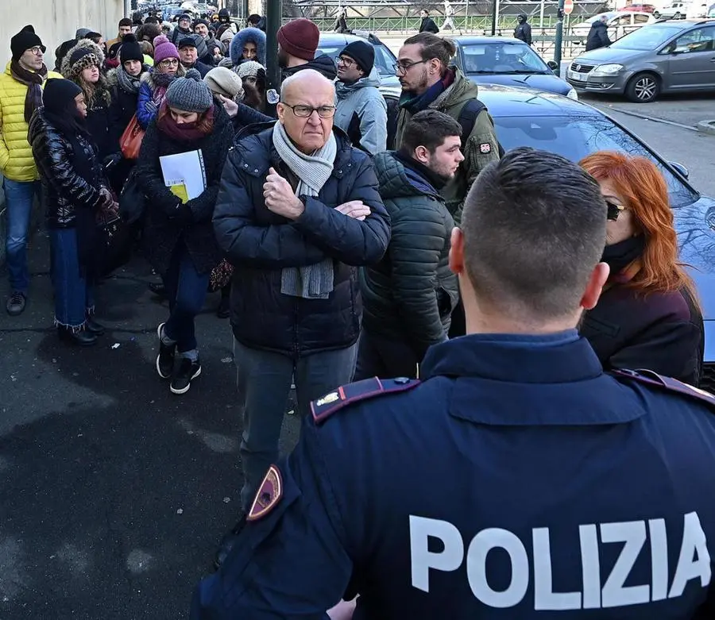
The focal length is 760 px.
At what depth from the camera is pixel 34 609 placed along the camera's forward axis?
9.43 ft

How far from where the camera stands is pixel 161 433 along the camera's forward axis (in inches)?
163

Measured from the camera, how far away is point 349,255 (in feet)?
9.23

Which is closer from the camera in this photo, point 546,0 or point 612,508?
point 612,508

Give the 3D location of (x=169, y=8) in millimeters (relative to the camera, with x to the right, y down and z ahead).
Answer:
(-9101, -14623, 36750)

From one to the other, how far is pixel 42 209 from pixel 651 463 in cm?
792

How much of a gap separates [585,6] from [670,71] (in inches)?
861

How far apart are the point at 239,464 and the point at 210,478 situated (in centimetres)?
18

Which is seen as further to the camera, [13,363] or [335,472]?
[13,363]

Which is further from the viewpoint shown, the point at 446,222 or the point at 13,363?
the point at 13,363

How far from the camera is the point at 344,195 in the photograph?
296 cm

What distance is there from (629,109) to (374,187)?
1572 cm

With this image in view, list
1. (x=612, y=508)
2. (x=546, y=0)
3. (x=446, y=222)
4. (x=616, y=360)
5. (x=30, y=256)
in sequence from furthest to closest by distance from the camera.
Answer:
(x=546, y=0) → (x=30, y=256) → (x=446, y=222) → (x=616, y=360) → (x=612, y=508)

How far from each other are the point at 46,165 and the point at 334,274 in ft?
8.33

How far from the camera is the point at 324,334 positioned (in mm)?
2969

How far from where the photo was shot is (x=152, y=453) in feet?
13.0

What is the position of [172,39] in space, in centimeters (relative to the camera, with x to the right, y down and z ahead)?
(-305, -447, 1253)

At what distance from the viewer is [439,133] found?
3275mm

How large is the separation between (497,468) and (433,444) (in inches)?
3.9

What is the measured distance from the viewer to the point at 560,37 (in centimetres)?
2023

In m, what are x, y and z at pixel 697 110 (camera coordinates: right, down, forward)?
(7.51, -4.40, 16.73)

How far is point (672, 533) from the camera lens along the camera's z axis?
1117 millimetres

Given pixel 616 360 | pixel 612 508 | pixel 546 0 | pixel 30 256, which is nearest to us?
pixel 612 508
